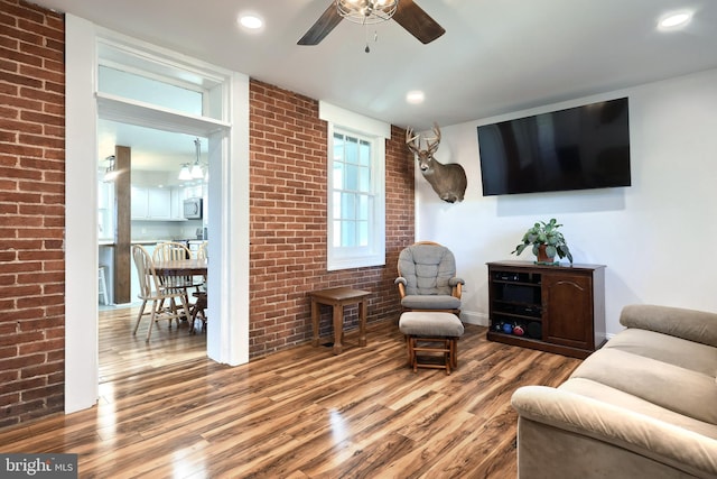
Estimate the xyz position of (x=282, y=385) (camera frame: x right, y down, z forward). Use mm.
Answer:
(-571, 1099, 2750)

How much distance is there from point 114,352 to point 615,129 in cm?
518

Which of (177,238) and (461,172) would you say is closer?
(461,172)

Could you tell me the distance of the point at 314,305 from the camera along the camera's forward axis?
3.64 metres

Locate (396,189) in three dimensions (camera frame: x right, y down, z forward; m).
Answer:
(0.51, -0.68, 4.91)

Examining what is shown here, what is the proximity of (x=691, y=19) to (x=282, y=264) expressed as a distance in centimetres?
358

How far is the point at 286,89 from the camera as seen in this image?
11.7ft

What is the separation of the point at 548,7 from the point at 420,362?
9.07 ft

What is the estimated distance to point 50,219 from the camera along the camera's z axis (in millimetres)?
2281

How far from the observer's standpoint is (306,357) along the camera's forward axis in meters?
3.35

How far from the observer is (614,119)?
3.39m

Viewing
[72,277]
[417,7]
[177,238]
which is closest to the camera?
[417,7]

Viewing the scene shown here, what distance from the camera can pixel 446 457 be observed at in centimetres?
188

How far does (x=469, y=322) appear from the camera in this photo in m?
4.69

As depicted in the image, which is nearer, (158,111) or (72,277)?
(72,277)

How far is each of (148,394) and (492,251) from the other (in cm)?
380

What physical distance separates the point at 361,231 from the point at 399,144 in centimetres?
135

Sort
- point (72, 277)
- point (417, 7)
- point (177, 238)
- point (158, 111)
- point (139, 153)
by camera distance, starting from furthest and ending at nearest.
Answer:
point (177, 238), point (139, 153), point (158, 111), point (72, 277), point (417, 7)

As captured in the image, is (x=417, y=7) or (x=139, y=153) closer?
(x=417, y=7)

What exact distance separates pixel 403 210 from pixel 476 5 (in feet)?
9.82

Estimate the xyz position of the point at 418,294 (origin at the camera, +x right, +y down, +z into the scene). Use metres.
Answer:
(0.66, 0.60, 4.02)

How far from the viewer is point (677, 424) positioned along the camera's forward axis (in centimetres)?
134

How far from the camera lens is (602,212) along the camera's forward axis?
146 inches
